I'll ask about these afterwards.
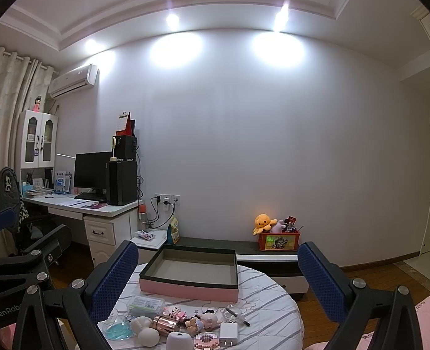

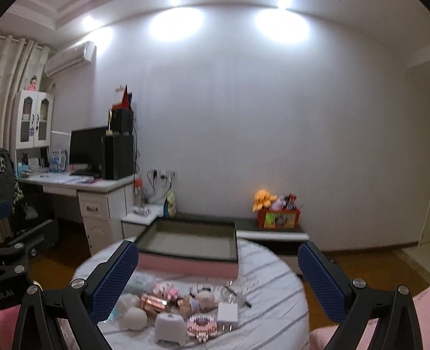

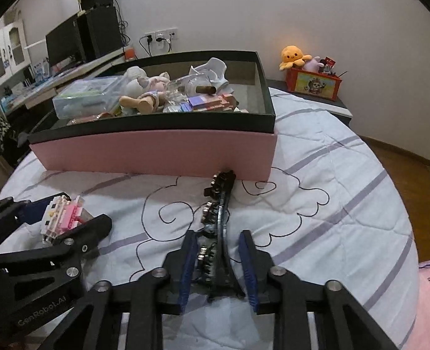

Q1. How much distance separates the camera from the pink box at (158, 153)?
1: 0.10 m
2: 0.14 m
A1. 2: 0.14 m

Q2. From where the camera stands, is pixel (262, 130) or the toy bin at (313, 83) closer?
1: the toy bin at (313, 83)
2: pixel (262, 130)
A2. 2: pixel (262, 130)

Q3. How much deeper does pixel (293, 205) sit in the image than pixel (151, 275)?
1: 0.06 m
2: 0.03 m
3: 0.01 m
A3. 1: 0.06 m

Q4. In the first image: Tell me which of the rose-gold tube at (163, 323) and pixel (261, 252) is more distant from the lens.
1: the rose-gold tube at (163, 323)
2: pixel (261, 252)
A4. 2: pixel (261, 252)

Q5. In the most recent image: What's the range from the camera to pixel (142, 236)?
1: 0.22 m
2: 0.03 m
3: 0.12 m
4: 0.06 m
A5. 3: 0.12 m

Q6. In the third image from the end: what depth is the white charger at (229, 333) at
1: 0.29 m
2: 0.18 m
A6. 1: 0.29 m

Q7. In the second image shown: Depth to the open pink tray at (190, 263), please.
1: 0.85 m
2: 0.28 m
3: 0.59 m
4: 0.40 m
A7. 4: 0.40 m

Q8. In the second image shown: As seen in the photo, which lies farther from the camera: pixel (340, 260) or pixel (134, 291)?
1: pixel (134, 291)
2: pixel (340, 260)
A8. 2: pixel (340, 260)

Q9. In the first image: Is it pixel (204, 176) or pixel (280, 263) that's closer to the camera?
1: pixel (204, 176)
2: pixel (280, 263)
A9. 2: pixel (280, 263)

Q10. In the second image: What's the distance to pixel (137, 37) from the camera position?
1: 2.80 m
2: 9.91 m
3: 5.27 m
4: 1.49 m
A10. 4: 1.49 m

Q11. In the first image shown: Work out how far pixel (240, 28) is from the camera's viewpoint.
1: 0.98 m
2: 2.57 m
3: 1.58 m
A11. 3: 1.58 m

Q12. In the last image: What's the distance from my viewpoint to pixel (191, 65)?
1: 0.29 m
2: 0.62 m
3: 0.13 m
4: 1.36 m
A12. 1: 0.29 m

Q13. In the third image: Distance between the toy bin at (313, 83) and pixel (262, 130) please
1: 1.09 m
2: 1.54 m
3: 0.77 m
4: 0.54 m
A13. 1: 1.09 m

